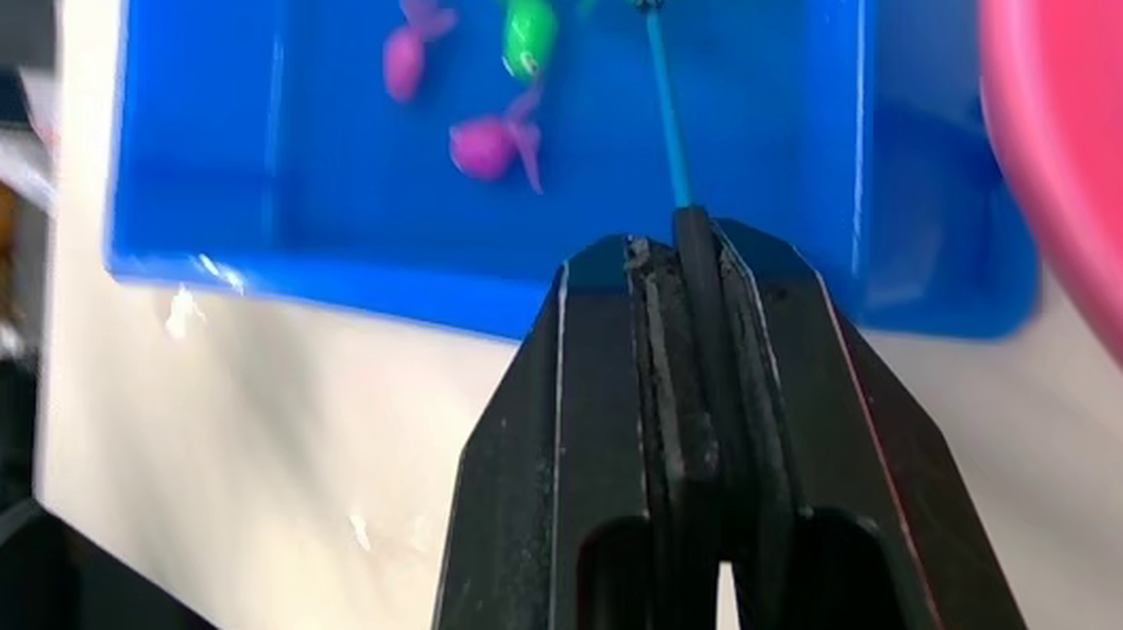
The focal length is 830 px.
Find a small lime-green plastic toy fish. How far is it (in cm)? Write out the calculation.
Pixel: (531, 20)
Edge pixels: (504, 27), (558, 17)
Apparent size = √((558 - 504)² + (27 - 17)²) = 55 px
Physical size ≈ 1.5 cm
Depth = focal length · physical size / apparent size = 830 · 1.5 / 55 = 22.6 cm
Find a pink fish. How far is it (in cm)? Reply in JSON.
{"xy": [428, 20], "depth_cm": 26.0}
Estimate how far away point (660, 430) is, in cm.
6.3
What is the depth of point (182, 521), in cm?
41.3
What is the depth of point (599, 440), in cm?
6.0
